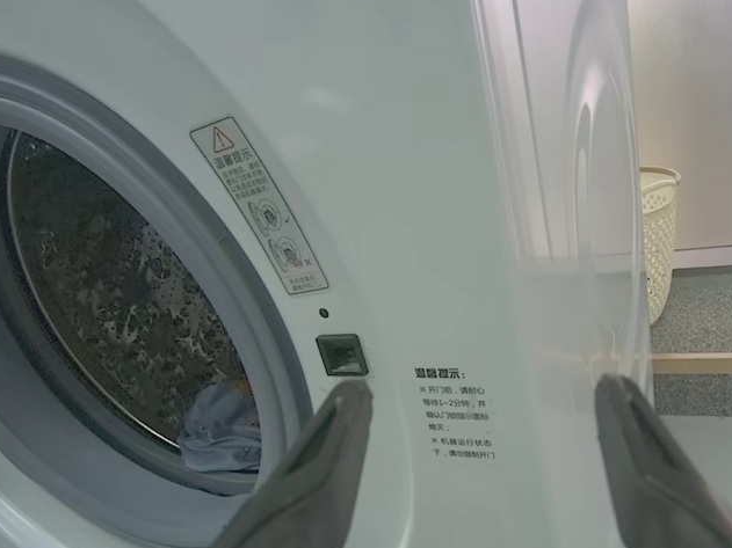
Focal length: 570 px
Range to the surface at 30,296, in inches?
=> approximately 21.0 in
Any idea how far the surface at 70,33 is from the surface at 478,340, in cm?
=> approximately 22.7 cm
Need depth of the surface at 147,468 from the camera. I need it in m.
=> approximately 0.526 m
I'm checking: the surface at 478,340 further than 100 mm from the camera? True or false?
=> true
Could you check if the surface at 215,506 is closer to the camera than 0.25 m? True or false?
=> false
